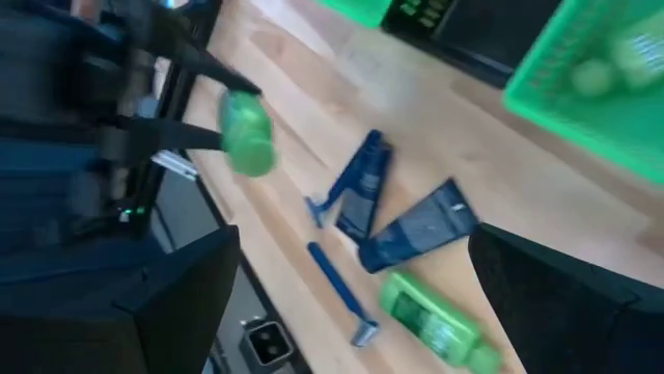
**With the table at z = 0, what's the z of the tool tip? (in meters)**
0.176

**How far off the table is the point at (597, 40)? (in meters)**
0.018

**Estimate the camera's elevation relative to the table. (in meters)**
0.264

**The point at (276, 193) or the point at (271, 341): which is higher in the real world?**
point at (271, 341)

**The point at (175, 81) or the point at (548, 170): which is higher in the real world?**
point at (175, 81)

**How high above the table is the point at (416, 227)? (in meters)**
0.016

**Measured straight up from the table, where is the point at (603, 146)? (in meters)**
0.057

